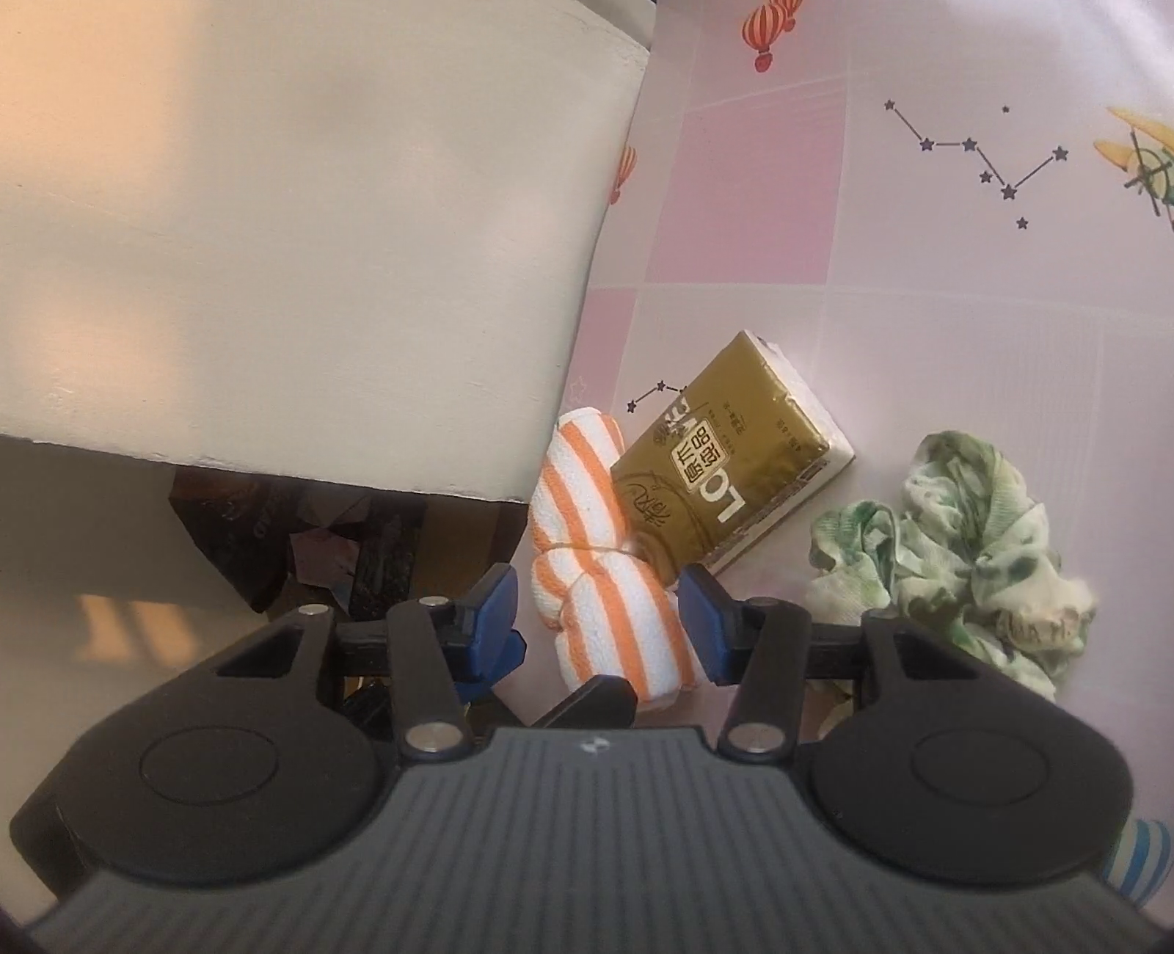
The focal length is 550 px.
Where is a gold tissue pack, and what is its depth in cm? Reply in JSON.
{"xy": [727, 470], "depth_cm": 16.6}
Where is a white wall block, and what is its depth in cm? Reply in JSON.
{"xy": [294, 235], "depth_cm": 19.2}
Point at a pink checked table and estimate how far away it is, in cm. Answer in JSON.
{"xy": [954, 309], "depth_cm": 14.1}
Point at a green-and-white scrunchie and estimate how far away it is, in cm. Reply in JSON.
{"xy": [969, 544], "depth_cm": 11.1}
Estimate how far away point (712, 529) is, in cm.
16.8
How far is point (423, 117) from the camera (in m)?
0.21
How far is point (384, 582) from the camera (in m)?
0.53
